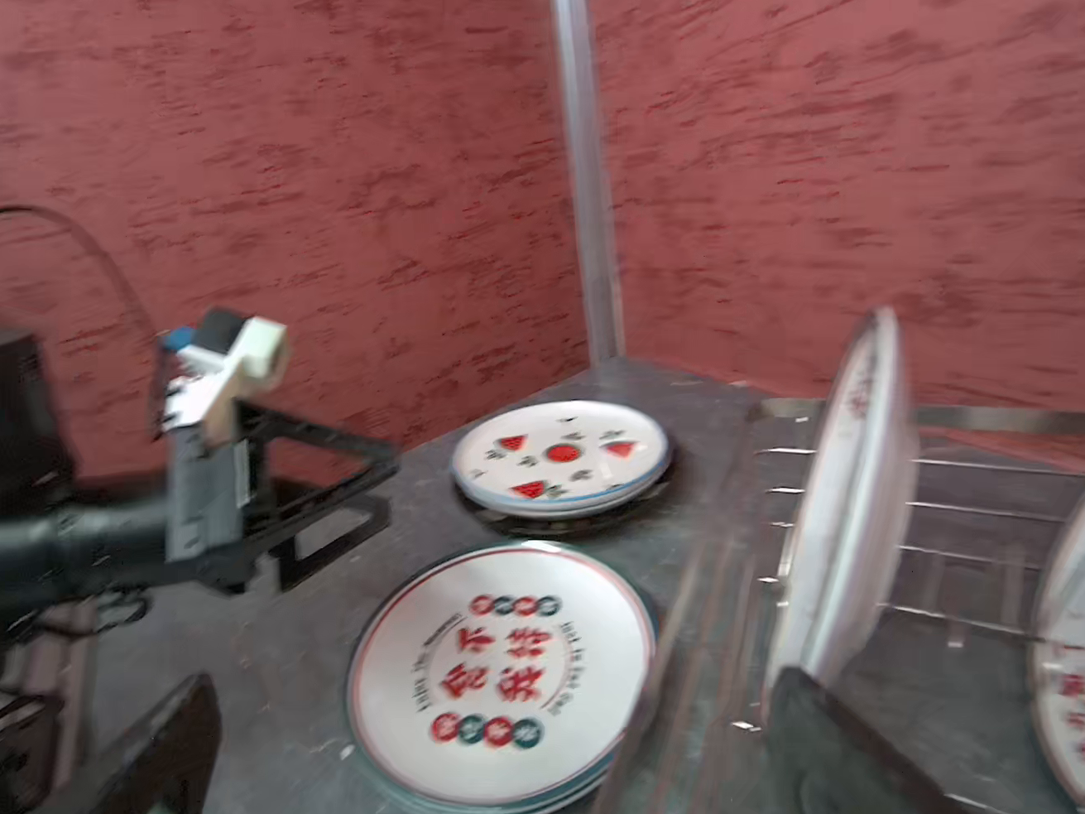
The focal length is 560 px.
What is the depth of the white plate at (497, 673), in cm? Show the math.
True size: about 18.4 cm
Edge pixels: (440, 804), (551, 544)
Size in pixels = sqrt((551 - 440)^2 + (804 - 544)^2) = 283 px
Distance from the camera = focal length * true size / size in pixels = 560 * 18.4 / 283 = 36.4 cm
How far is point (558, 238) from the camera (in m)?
0.83
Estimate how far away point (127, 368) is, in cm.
57.8
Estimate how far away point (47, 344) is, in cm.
54.0
